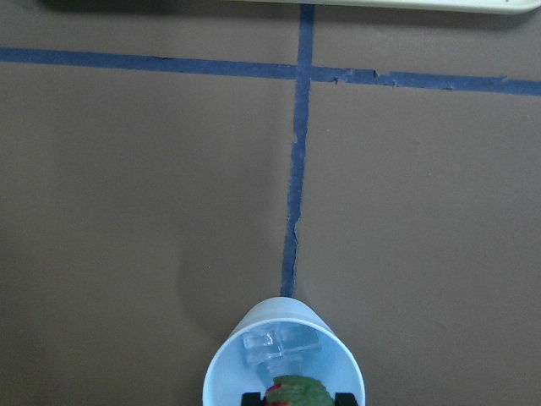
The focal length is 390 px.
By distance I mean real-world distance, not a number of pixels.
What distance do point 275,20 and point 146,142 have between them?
12.0cm

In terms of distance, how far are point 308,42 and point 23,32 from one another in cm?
19.6

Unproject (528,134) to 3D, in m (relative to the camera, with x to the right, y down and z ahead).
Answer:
(0.174, -0.048, 0.264)

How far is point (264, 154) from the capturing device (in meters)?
0.267

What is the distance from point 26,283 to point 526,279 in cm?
34.3

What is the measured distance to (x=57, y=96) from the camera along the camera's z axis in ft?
0.883

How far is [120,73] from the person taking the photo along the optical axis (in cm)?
26.8

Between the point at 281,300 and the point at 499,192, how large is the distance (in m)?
0.164

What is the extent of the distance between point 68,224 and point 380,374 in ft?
0.779

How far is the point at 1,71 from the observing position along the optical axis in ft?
0.884

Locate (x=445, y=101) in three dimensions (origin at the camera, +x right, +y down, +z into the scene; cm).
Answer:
(11.8, -7.0, 26.5)

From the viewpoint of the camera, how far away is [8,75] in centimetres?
26.9

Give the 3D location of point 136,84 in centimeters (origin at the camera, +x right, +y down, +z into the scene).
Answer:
(-9.2, -8.3, 26.8)

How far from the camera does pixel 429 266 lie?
0.267 meters

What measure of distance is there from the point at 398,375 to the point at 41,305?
0.821 feet

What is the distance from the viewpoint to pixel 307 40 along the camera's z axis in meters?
0.266

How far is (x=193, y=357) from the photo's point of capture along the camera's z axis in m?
0.270

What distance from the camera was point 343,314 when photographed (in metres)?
0.268
